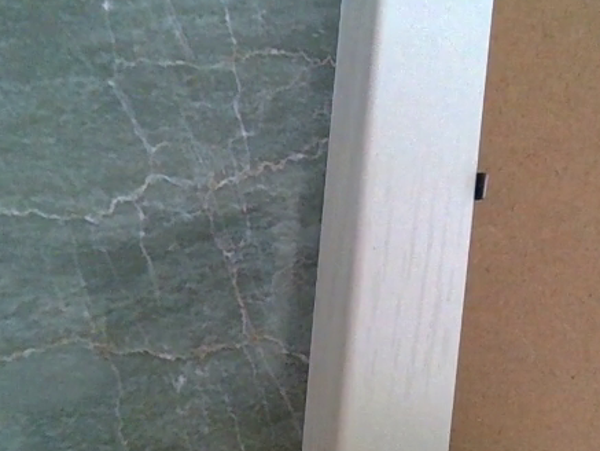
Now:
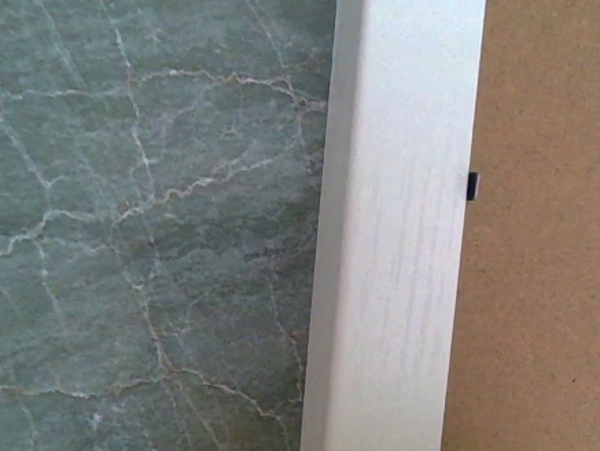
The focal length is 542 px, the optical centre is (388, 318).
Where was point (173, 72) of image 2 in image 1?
[274, 51]
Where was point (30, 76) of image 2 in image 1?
[144, 45]
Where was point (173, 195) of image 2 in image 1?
[267, 168]
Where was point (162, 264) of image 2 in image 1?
[252, 233]
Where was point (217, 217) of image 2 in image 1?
[305, 192]
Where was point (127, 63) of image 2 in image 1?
[233, 40]
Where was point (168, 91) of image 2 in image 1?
[268, 69]
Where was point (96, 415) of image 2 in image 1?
[181, 378]
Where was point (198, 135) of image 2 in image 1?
[293, 113]
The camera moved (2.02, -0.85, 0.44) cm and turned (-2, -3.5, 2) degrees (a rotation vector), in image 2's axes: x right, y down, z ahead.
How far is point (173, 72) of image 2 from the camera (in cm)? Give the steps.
Same point in image 1: (274, 51)
Lens distortion: small
Without the rotation = (274, 51) rotated by (2, 3.5, -2) degrees = (297, 34)
Parallax in x = 297 - 173 = 124 px
Pixels from centre = 297 - 388 = -91 px
Depth = (focal length * move right - pixels from centre * move ahead) / parallax = (542 * 2.02 - (-91) * 0.44) / 124 = (1094.84 - (-40.04)) / 124 = 1134.88 / 124 = 9.2 cm
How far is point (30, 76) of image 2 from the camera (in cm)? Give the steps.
Same point in image 1: (144, 45)
Lens distortion: small
Without the rotation = (144, 45) rotated by (2, 3.5, -2) degrees = (169, 36)
Parallax in x = 169 - 30 = 139 px
Pixels from centre = 169 - 388 = -219 px
Depth = (focal length * move right - pixels from centre * move ahead) / parallax = (542 * 2.02 - (-219) * 0.44) / 139 = (1094.84 - (-96.36)) / 139 = 1191.2 / 139 = 8.6 cm
